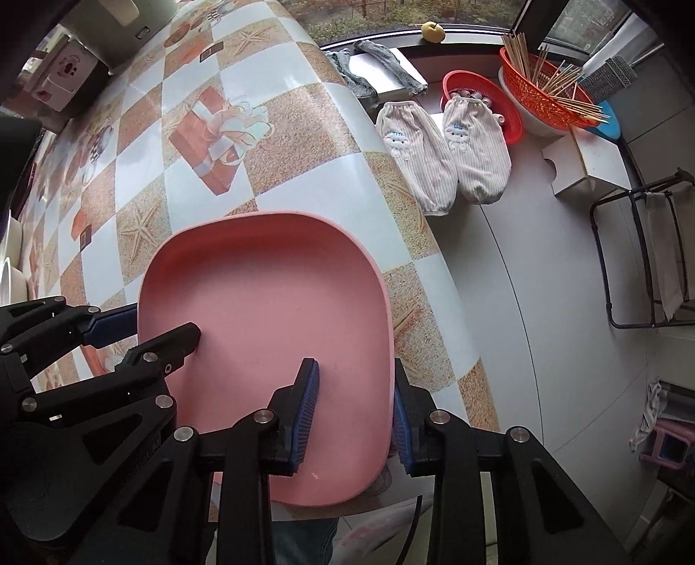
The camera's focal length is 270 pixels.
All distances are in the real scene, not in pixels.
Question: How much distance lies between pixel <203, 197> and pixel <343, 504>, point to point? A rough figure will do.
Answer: 0.23m

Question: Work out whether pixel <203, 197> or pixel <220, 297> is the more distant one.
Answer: pixel <203, 197>

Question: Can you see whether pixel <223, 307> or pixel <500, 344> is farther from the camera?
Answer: pixel <500, 344>

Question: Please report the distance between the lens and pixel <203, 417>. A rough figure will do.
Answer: 0.13m

